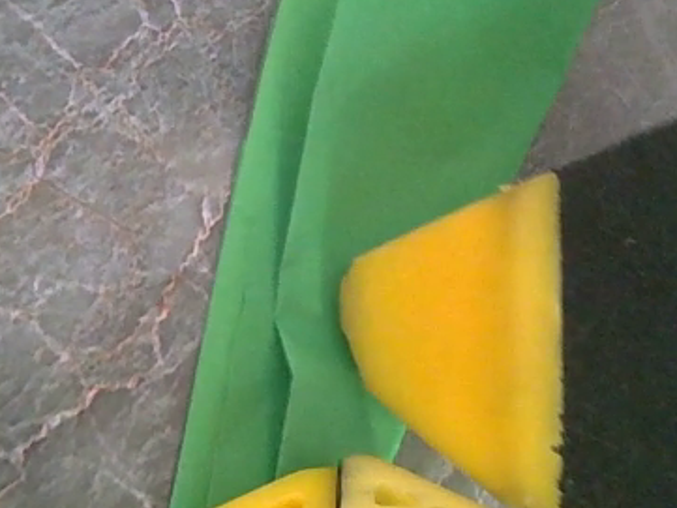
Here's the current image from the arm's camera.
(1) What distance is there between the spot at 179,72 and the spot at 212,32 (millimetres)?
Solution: Somewhere around 9 millimetres.
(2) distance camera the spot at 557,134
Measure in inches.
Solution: Somewhere near 5.4 inches.
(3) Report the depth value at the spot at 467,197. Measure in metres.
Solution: Estimated at 0.120 metres.
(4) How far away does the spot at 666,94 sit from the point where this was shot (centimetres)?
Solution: 15.6 centimetres from the camera.
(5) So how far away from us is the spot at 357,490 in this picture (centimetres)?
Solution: Estimated at 8.3 centimetres.
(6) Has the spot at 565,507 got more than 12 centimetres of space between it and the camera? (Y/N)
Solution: N
